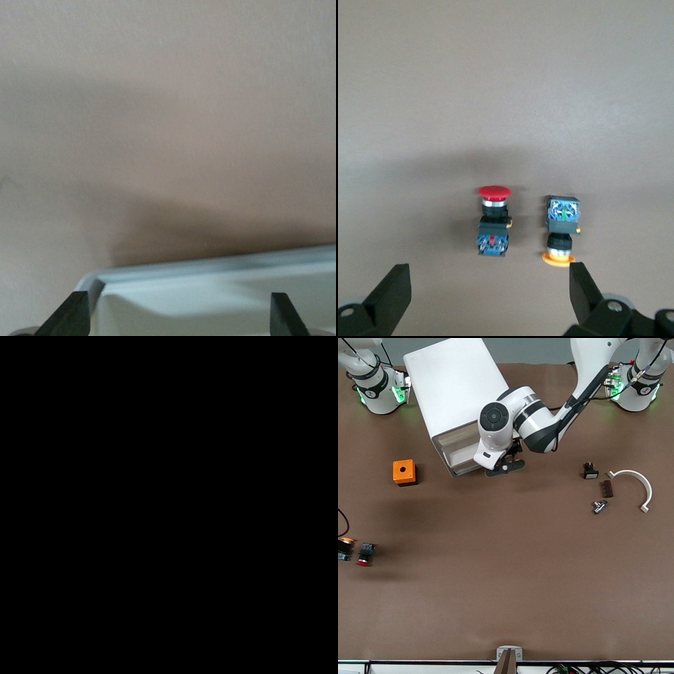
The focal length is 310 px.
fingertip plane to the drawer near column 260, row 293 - 83 millimetres
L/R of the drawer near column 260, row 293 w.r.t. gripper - Right
